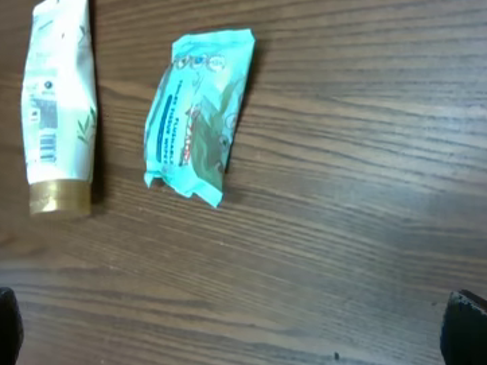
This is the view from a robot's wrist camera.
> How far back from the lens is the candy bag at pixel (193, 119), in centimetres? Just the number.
30
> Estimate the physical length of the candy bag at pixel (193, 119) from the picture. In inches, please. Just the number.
5
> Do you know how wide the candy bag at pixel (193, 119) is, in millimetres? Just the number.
64
